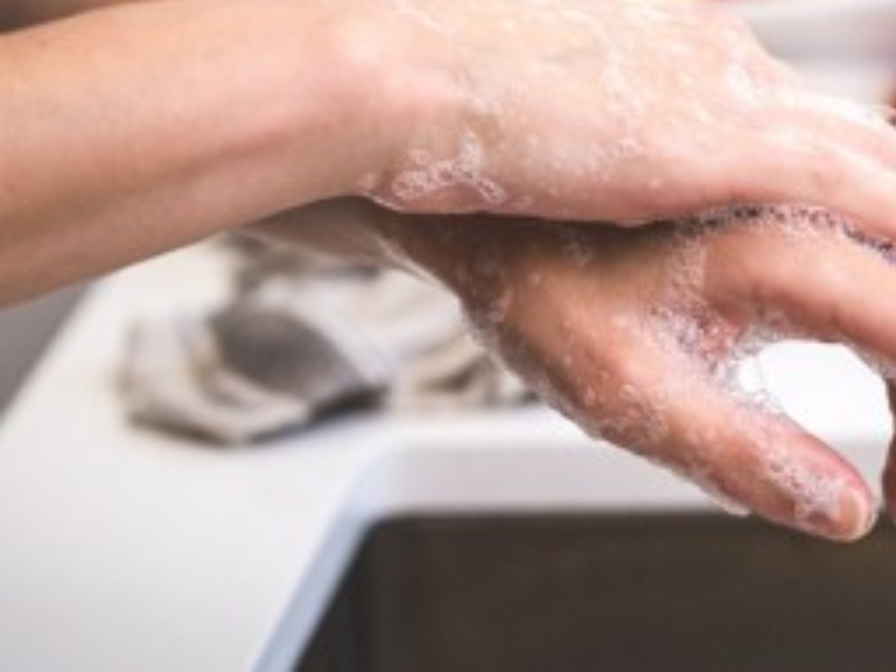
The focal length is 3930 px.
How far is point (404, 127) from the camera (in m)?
0.91
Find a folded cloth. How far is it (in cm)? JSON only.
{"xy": [306, 351], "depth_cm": 114.4}
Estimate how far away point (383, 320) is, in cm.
116.8
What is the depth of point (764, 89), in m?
0.94
